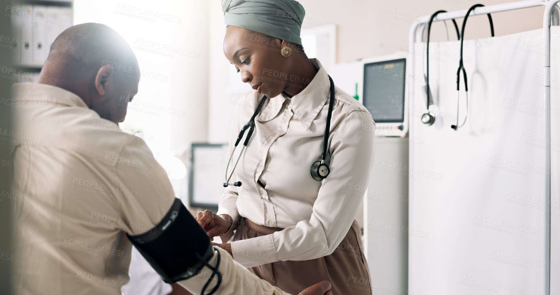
1. For a 7 cm opening, is the blood pressure cuff narrow enough? Reply YES or NO.
NO.
2. Which object, the hanging stethoscope at x=462, y=69 or the beige blouse, has more distance to the camera?
The hanging stethoscope.
